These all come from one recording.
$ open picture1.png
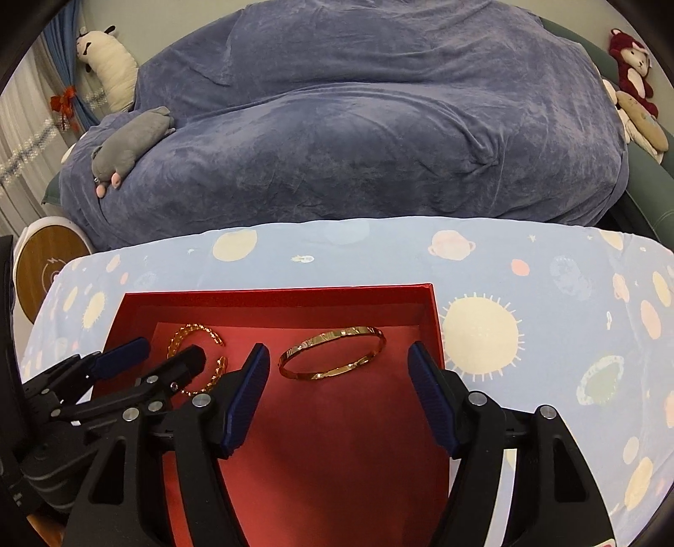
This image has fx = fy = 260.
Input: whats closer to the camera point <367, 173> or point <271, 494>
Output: point <271, 494>
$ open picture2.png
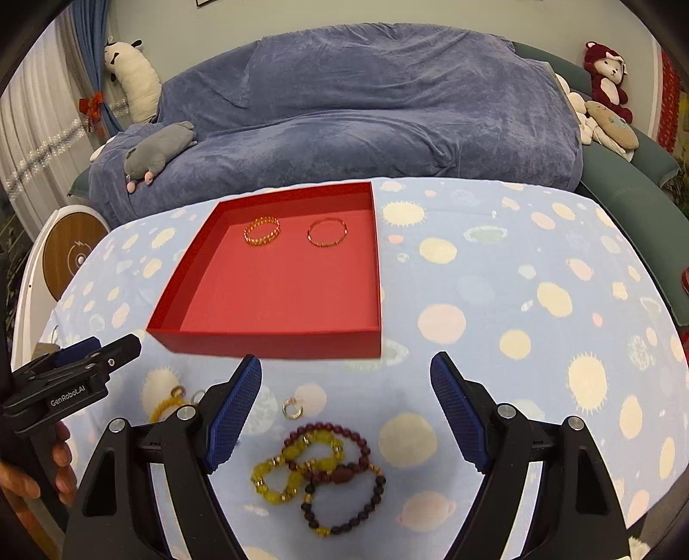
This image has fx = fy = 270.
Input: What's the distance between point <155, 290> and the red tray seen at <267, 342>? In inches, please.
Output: 10.2
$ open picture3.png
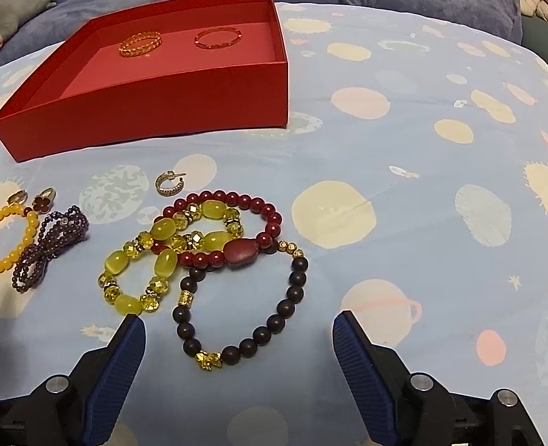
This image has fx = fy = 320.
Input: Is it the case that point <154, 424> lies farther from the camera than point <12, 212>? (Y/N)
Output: N
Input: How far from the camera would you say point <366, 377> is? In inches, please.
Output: 3.3
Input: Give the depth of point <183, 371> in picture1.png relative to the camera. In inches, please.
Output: 4.7
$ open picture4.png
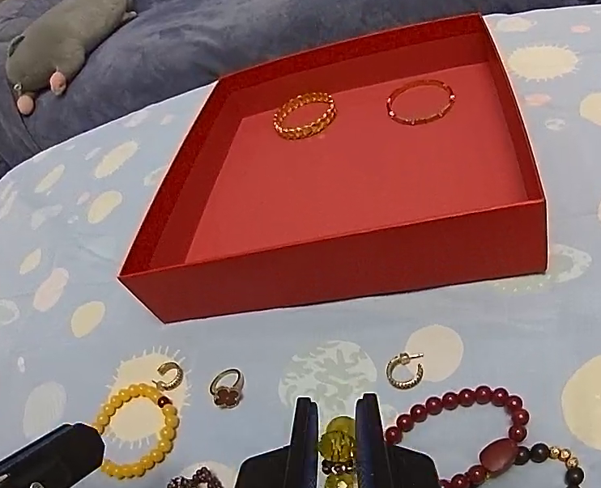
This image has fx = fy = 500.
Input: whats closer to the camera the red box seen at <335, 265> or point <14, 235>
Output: red box seen at <335, 265>
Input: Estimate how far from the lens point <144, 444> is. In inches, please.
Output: 10.3
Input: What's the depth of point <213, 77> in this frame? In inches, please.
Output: 38.9
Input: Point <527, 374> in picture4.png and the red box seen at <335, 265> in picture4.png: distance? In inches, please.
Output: 4.3
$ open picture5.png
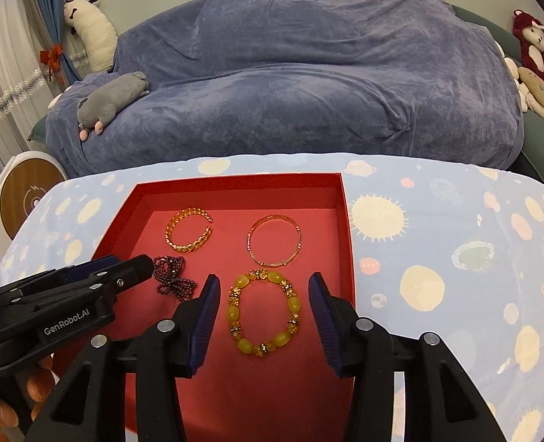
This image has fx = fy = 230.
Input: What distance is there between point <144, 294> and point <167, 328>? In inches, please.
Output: 6.7
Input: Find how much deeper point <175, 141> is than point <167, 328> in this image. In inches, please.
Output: 26.9
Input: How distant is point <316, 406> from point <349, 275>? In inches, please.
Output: 4.0
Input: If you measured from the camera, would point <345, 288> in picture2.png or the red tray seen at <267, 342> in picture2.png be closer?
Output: red tray seen at <267, 342> in picture2.png
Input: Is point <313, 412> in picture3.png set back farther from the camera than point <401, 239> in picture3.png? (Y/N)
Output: N
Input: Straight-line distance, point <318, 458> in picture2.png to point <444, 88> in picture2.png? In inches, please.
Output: 52.1
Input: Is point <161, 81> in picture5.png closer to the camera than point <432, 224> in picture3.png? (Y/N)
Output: N
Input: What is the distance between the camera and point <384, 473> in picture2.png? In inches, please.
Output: 6.6
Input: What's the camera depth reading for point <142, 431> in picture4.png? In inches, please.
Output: 10.6
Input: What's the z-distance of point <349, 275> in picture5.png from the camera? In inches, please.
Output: 6.0
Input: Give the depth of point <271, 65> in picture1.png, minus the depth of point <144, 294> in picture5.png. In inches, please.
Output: 19.7
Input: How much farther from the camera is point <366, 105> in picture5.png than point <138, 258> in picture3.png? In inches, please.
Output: 18.1
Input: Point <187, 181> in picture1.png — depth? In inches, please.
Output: 24.7
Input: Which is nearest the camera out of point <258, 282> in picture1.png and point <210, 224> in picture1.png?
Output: point <258, 282> in picture1.png
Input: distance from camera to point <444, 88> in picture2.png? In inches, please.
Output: 34.6
